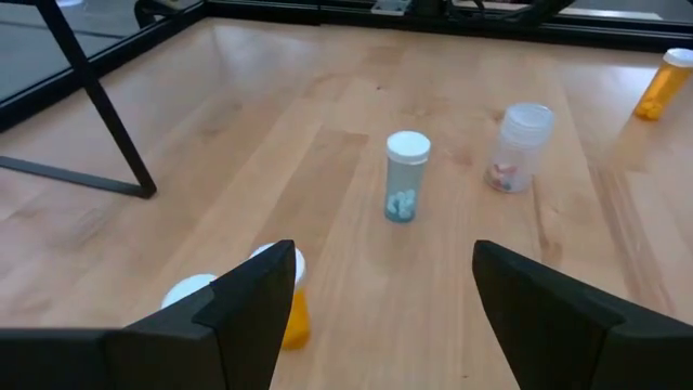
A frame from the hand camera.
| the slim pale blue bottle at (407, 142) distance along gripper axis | 11.7 centimetres. |
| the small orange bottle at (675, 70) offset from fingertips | Right: 27.7 centimetres, up: 5.7 centimetres and forward: 23.1 centimetres. |
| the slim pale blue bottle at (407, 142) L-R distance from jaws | Right: 2.5 centimetres. |
